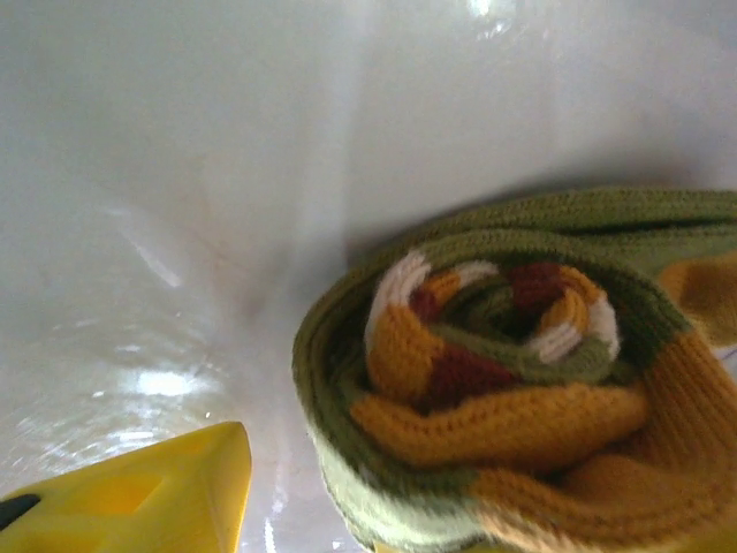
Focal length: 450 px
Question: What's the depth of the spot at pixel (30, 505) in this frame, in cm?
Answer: Roughly 6.2 centimetres

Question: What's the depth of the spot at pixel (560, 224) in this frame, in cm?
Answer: Roughly 9.0 centimetres

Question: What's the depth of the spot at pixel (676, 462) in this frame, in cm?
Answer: Roughly 6.4 centimetres

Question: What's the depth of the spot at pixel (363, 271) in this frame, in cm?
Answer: Roughly 8.6 centimetres

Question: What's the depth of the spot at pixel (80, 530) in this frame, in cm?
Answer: Roughly 5.8 centimetres

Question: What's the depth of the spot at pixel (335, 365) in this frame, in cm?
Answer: Roughly 8.2 centimetres

